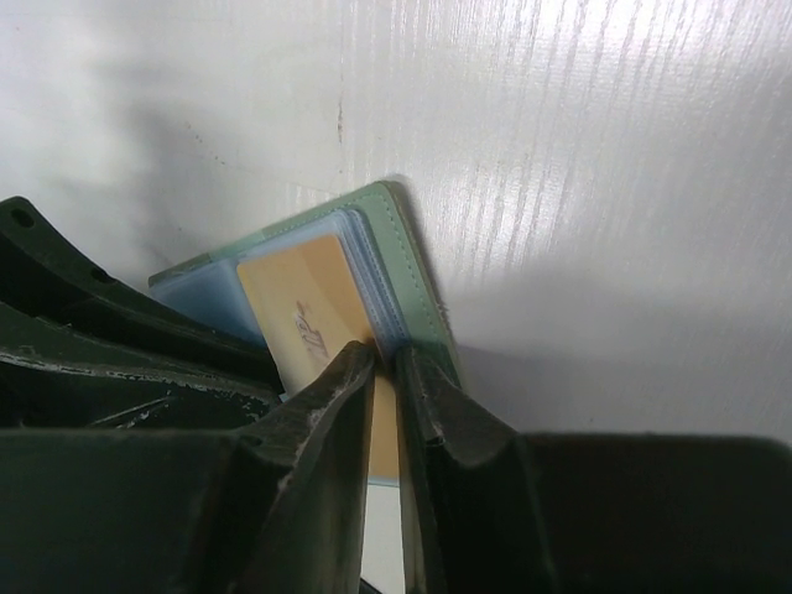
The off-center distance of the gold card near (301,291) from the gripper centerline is 3.1 centimetres to the left.
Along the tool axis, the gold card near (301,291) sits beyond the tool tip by 3.3 centimetres.
